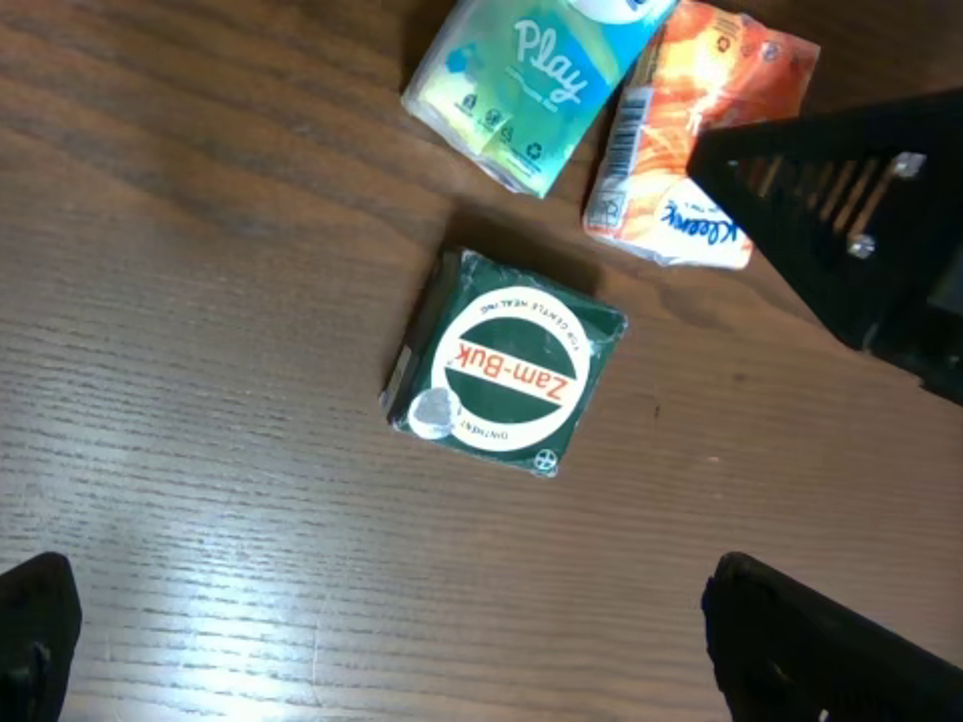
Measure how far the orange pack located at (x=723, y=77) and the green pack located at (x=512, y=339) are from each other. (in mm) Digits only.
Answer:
103
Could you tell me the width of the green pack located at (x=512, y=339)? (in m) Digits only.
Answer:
0.064
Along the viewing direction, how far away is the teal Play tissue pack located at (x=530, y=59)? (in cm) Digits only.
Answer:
18.1
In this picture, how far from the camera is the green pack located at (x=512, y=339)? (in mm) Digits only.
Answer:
206
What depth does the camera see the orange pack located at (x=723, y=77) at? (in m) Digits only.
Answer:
0.199
